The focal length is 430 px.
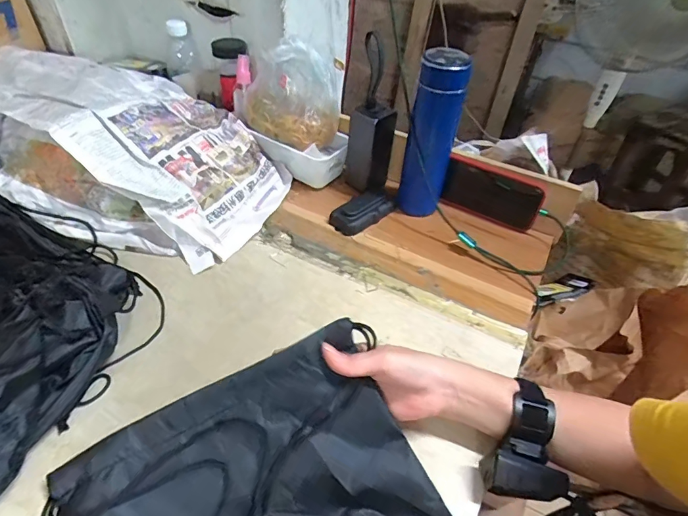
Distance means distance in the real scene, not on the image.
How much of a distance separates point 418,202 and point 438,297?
15.9cm

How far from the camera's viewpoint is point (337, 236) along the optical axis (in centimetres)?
61.5

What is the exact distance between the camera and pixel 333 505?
36.6 cm

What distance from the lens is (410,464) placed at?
0.38m

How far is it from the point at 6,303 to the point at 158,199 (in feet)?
0.64

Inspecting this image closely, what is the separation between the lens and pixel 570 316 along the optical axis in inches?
24.16

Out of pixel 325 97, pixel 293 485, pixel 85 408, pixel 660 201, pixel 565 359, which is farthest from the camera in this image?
pixel 660 201

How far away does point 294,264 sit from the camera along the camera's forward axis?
571mm

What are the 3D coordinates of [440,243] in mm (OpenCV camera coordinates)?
(138, -21, 617)

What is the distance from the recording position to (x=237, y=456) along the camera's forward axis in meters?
0.37

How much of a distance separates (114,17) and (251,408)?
74.2 centimetres

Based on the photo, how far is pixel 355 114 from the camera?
2.009ft

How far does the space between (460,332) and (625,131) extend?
4.452 feet

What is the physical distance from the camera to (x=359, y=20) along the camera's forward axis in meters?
1.63

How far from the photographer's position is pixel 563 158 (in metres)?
1.68

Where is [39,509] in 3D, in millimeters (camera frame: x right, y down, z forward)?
(-252, 208, 356)

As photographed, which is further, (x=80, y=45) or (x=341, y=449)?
(x=80, y=45)

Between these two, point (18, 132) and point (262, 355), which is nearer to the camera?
point (262, 355)

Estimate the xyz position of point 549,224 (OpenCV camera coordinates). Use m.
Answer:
(0.291, -0.047, 0.608)

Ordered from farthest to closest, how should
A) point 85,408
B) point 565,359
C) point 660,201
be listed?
point 660,201
point 565,359
point 85,408

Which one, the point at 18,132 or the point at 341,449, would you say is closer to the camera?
the point at 341,449

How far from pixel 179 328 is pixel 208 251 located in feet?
0.37

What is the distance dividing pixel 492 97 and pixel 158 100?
1399mm
